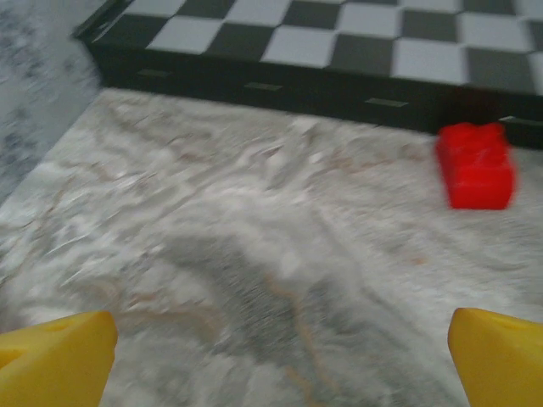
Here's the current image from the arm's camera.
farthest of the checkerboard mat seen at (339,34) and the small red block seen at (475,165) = the checkerboard mat
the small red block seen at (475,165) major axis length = 5.3 centimeters
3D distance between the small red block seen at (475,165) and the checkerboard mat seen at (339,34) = 12.0 centimeters
